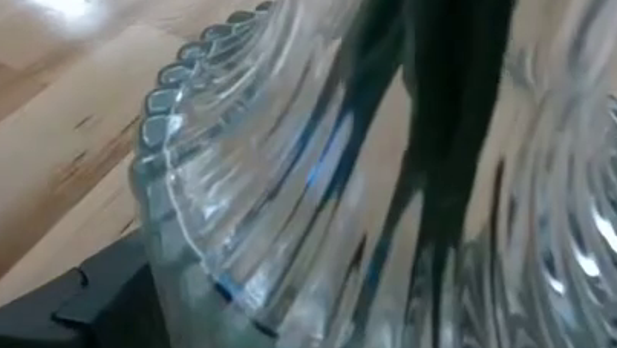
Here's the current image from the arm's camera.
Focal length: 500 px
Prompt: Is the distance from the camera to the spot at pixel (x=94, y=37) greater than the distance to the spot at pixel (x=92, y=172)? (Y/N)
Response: Y

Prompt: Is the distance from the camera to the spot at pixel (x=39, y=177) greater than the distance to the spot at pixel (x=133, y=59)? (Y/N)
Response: N

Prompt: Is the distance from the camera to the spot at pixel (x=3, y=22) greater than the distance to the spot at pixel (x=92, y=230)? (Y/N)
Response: Y

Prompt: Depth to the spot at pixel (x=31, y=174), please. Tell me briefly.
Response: 14.7 cm, roughly.

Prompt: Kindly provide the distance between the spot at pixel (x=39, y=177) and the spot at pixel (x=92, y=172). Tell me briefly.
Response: The distance is about 1.5 cm.

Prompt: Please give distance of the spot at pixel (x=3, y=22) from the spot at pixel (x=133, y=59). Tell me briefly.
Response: Just about 5.6 cm.

